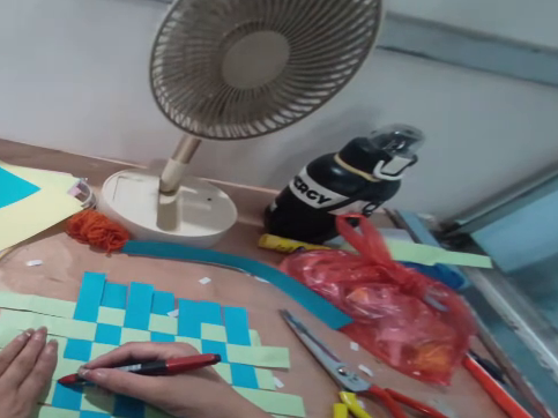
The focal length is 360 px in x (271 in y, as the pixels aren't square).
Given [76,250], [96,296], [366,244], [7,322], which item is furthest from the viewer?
[366,244]

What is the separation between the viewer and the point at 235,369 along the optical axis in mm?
358

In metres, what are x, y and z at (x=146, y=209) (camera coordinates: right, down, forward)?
(-0.148, -0.010, 0.471)

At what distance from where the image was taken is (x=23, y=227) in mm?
367

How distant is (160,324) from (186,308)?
44 millimetres

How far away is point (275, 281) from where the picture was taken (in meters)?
0.505

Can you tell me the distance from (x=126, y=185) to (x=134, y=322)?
10.32 inches

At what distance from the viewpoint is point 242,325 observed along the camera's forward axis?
0.411 m

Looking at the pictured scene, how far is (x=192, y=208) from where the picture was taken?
51.5 centimetres

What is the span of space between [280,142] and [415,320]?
1.200 feet

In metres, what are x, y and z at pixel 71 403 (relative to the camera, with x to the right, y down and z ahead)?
(-0.143, 0.205, 0.234)

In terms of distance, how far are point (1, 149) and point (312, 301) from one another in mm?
524

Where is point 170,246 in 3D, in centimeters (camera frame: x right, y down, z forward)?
(-11.4, 5.1, 45.8)

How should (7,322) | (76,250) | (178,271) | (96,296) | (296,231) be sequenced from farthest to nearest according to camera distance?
(296,231) > (178,271) > (76,250) > (96,296) > (7,322)

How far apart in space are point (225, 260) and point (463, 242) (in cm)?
52.7

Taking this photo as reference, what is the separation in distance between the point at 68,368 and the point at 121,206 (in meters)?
0.276

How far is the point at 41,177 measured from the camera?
0.461 metres

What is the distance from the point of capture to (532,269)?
3.093ft

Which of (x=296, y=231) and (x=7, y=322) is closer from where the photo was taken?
(x=7, y=322)

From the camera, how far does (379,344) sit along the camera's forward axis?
1.599ft

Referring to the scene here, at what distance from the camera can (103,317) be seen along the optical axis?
0.327 m

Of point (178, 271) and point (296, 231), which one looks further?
point (296, 231)

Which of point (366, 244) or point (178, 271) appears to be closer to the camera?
point (178, 271)
